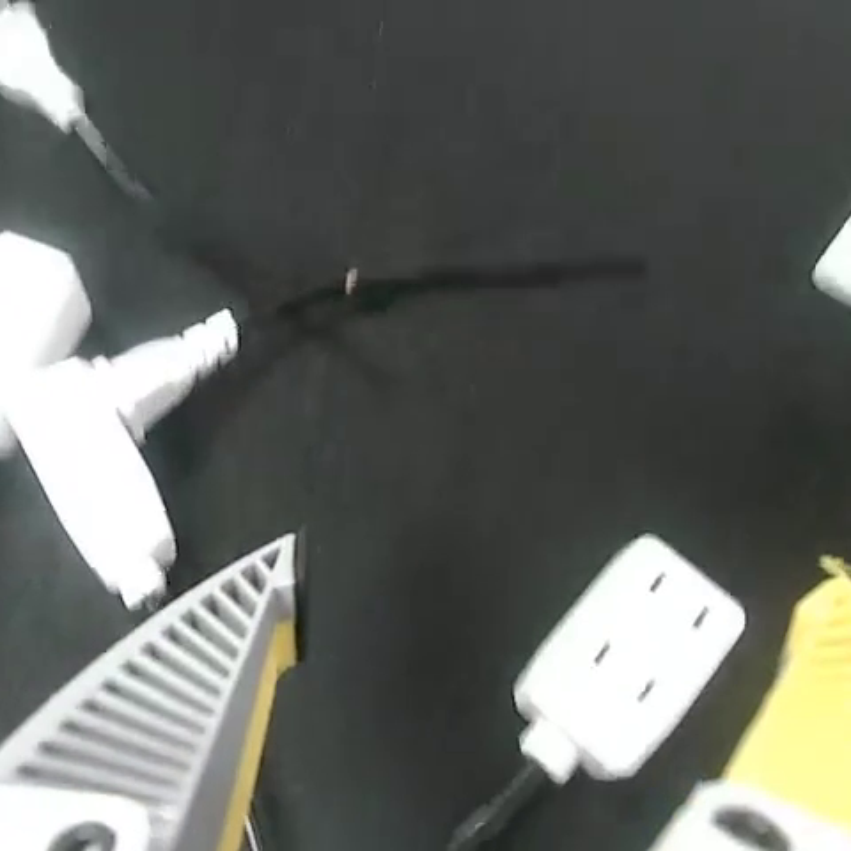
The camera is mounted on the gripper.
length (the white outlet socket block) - 0.061 m
